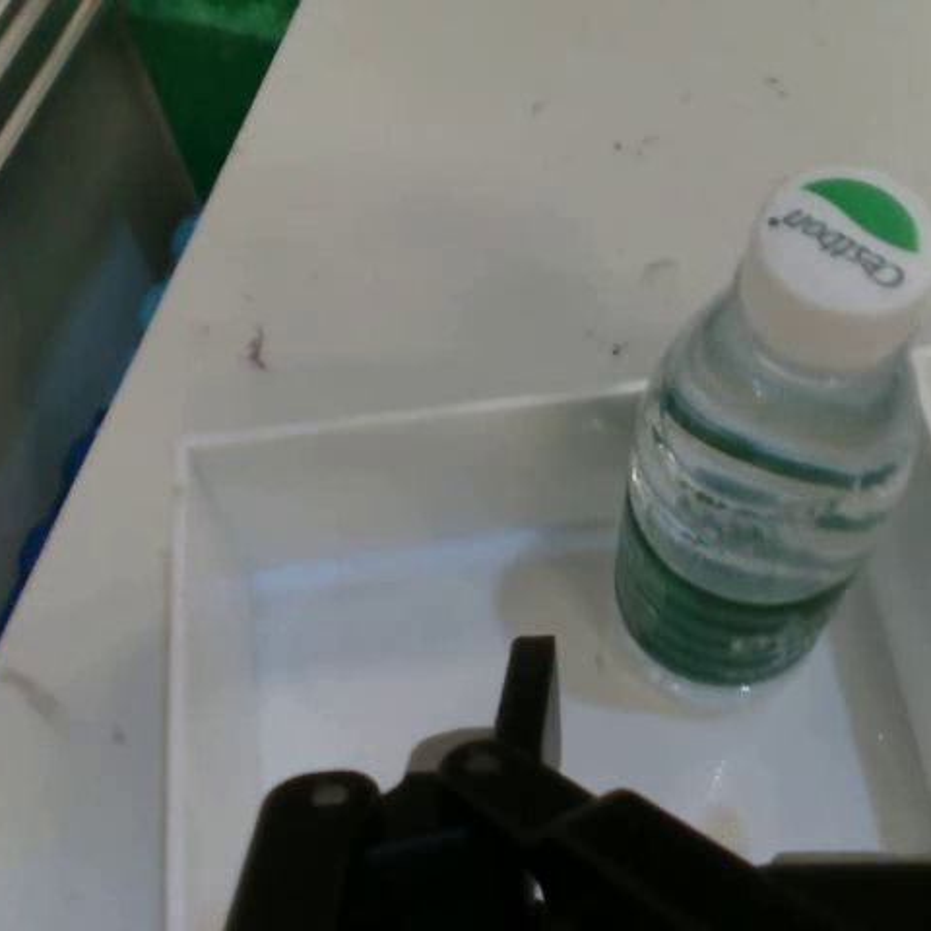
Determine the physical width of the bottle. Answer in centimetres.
5.9
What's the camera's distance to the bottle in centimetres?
24.2
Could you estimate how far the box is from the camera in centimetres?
29.4
